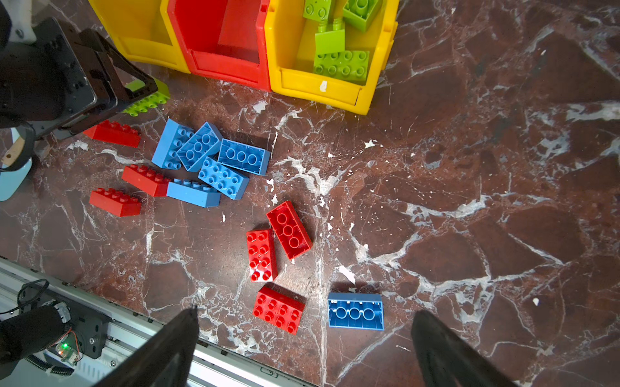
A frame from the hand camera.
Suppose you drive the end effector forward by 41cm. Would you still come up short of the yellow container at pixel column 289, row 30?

No

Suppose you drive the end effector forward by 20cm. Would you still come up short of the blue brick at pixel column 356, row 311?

No

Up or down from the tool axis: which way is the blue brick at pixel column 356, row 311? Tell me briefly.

Move the gripper down.

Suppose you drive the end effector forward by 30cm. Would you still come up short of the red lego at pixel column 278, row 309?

No

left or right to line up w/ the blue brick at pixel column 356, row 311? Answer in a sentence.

Compared with the jaws, the blue brick at pixel column 356, row 311 is off to the right.

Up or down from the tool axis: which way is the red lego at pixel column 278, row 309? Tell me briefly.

It's down.

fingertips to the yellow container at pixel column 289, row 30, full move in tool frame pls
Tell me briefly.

It's 1.1cm left, 13.3cm up and 24.0cm forward.

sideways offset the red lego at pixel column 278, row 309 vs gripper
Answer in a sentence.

The horizontal offset in the image from the tool tip to the red lego at pixel column 278, row 309 is 2.8cm left.

